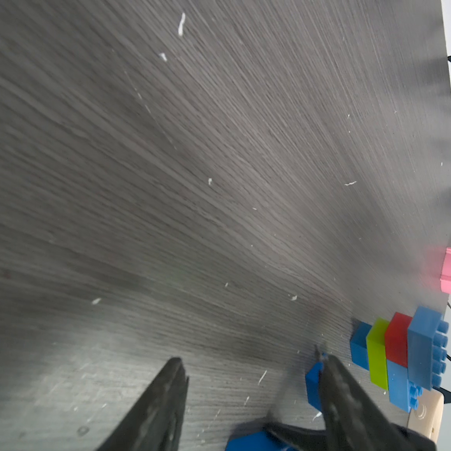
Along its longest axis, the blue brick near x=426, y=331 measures 6.8 centimetres.
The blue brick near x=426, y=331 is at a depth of 22.3 centimetres.
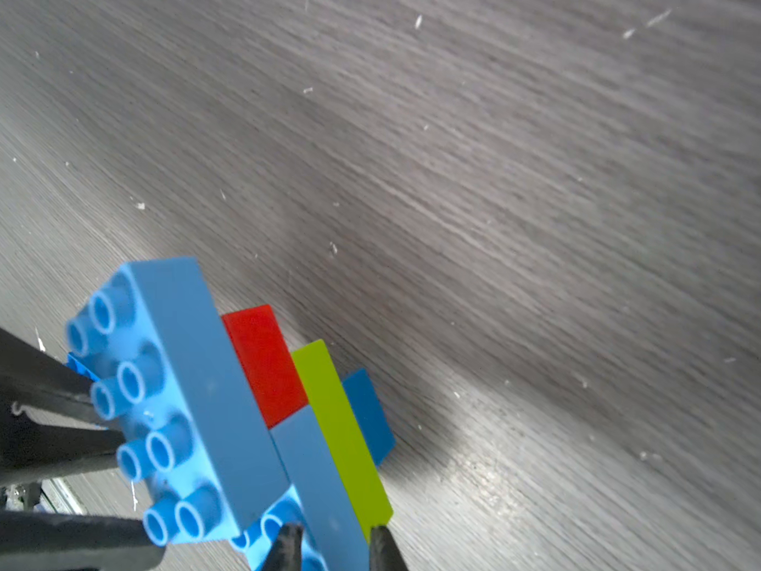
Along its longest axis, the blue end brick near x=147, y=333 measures 6.0 centimetres.
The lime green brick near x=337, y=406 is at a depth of 11.9 centimetres.
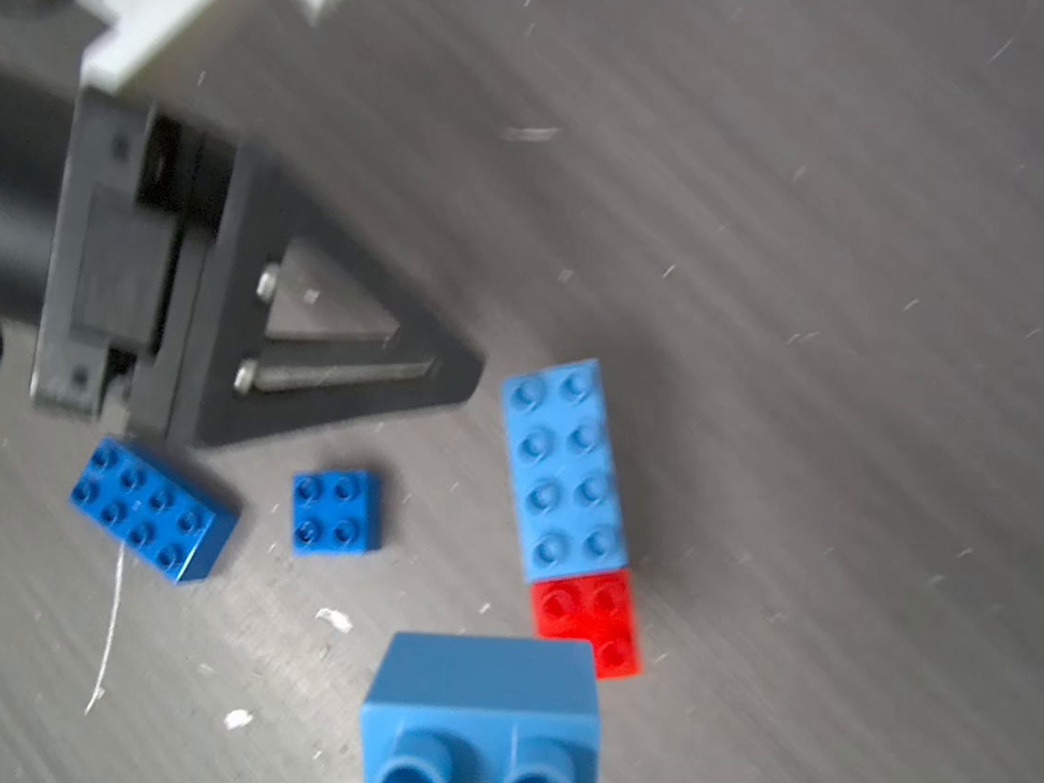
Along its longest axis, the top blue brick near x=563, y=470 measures 6.2 centimetres.
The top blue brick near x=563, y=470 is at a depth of 19.9 centimetres.
